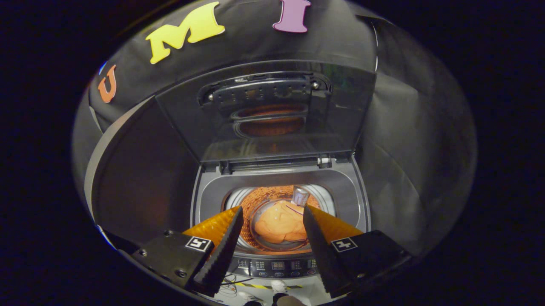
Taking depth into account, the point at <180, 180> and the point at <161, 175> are 7 cm apart.
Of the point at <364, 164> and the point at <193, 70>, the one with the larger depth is the point at <364, 164>.
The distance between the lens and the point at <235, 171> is 28 cm.
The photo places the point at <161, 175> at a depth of 21 cm.
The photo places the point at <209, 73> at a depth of 15 cm.
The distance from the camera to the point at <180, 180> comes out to 28 cm.
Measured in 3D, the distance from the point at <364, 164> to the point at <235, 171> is 61 cm.
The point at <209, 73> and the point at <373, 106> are 59 cm apart.
